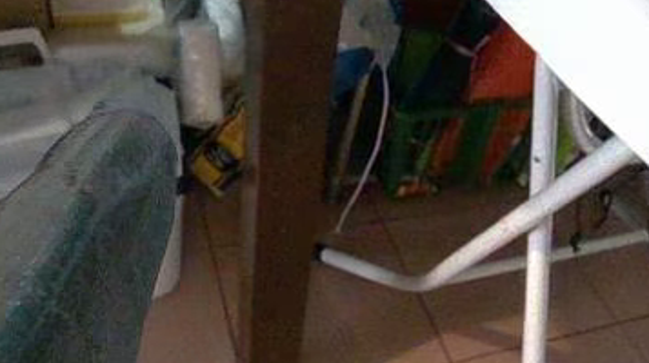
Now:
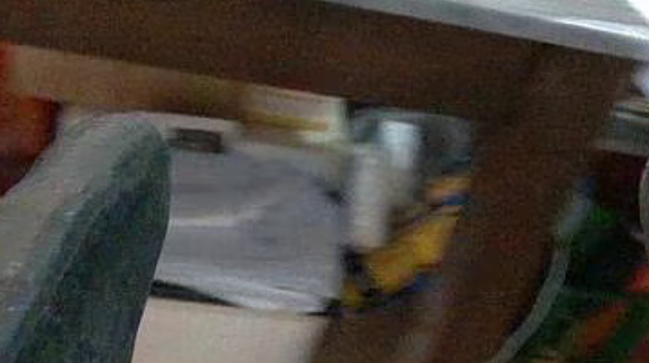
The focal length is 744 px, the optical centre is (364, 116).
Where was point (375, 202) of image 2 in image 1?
[208, 78]
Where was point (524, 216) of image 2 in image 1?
[302, 43]
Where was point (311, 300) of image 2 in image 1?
hidden
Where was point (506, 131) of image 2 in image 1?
out of view
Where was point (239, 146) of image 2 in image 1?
[53, 53]
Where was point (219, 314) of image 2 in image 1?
hidden
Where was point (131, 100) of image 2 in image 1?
out of view
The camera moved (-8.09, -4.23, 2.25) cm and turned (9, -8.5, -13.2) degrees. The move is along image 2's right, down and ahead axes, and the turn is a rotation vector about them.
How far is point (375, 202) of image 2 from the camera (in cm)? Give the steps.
In image 1: (208, 78)
Lens distortion: small
Without the rotation = (208, 78) rotated by (-9, 8.5, 13.2) degrees = (319, 172)
Disparity in x = 319 - 375 = -56 px
Pixels from centre = 319 - 364 = -45 px
Depth = (focal length * move right - pixels from centre * move ahead) / disparity = (744 * (-8.09) - (-45) * 2.25) / (-56) = (-6018.96 - (-101.25)) / (-56) = -5917.71 / (-56) = 105.7 cm
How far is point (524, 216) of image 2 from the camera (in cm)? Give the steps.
In image 1: (302, 43)
Lens distortion: small
Without the rotation = (302, 43) rotated by (-9, 8.5, 13.2) degrees = (417, 160)
Disparity in x = 417 - 524 = -107 px
Pixels from centre = 417 - 364 = 53 px
Depth = (focal length * move right - pixels from centre * move ahead) / disparity = (744 * (-8.09) - 53 * 2.25) / (-107) = (-6018.96 - 119.25) / (-107) = -6138.21 / (-107) = 57.4 cm
